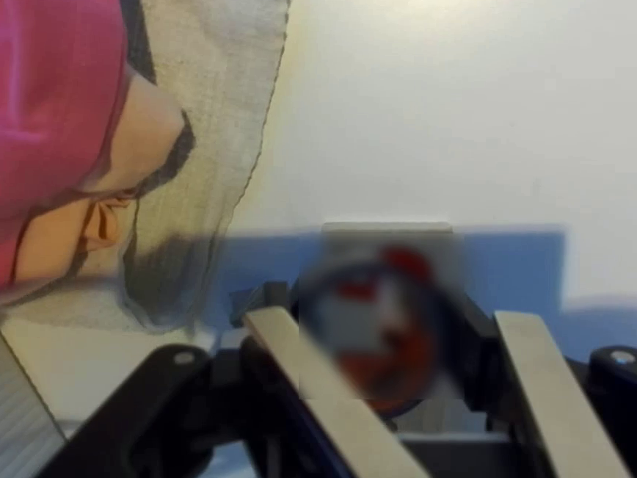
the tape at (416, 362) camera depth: 162 millimeters
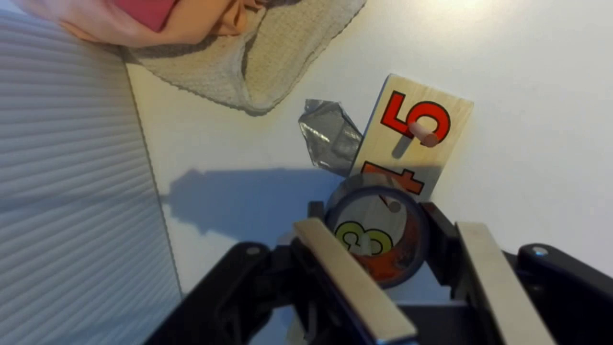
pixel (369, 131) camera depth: 229 millimeters
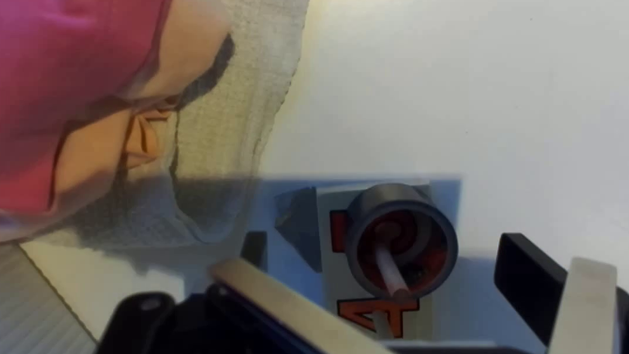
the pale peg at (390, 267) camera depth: 176 millimeters
